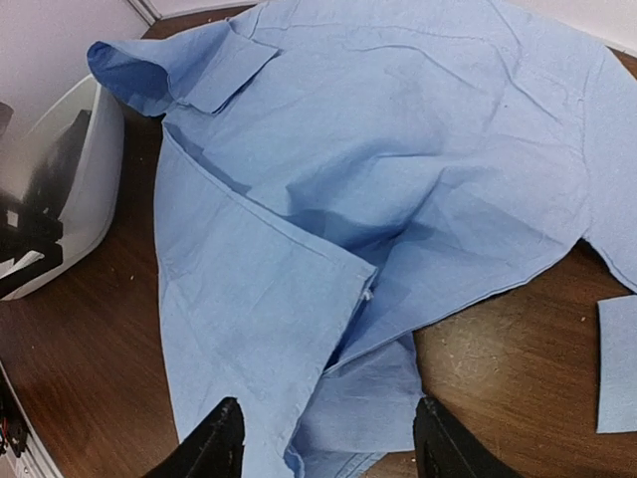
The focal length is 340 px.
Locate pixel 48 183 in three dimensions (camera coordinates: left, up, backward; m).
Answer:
(0.395, 0.076, -0.368)

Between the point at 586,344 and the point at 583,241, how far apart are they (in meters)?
0.073

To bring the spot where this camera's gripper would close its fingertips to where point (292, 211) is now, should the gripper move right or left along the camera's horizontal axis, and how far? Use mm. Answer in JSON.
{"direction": "left", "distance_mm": 21}

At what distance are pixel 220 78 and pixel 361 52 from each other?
6.55 inches

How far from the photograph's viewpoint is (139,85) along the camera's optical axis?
35.4cm

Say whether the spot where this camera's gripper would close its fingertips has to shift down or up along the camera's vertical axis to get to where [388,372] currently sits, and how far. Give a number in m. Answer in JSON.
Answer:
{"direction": "down", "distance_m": 0.031}

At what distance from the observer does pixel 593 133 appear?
0.207 metres

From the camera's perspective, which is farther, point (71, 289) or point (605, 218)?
point (71, 289)

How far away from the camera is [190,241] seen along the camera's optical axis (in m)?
0.261

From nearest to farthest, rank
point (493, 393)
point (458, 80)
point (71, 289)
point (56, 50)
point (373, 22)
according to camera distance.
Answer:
point (493, 393) < point (458, 80) < point (373, 22) < point (71, 289) < point (56, 50)

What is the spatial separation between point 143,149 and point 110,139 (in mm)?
47

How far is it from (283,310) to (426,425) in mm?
109

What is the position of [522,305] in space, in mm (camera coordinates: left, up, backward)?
(-133, -46, -197)

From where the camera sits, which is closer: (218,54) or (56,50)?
(218,54)

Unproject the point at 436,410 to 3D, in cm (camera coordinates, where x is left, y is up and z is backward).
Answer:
(-3.0, -4.7, -7.9)

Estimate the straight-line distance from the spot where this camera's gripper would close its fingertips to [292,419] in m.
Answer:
0.064

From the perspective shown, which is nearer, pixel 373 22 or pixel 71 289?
pixel 373 22

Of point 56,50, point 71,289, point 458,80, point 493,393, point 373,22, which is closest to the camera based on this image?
point 493,393

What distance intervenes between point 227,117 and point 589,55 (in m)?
0.378

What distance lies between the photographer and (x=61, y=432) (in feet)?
0.910

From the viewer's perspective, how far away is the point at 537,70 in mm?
234

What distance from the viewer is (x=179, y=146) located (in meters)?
0.315

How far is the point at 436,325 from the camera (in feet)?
0.693

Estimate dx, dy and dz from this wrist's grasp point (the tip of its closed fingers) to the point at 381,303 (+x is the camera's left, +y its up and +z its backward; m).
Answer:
(-0.030, 0.019, -0.087)

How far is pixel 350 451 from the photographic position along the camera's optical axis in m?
0.183

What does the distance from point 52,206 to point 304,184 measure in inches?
14.26

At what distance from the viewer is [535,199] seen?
0.586 feet
